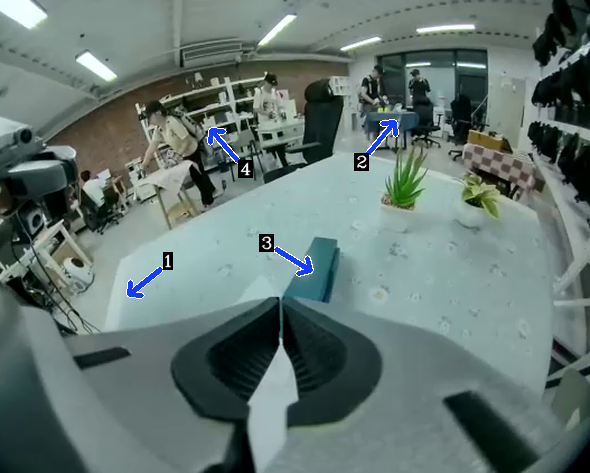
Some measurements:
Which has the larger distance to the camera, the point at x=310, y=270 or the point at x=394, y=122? The point at x=394, y=122 is the farther one.
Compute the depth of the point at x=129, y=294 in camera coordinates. 213 millimeters.
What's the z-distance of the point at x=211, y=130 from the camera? I'd say 3002 millimeters.
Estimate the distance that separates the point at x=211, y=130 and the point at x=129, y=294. Estimated: 4023 millimeters.
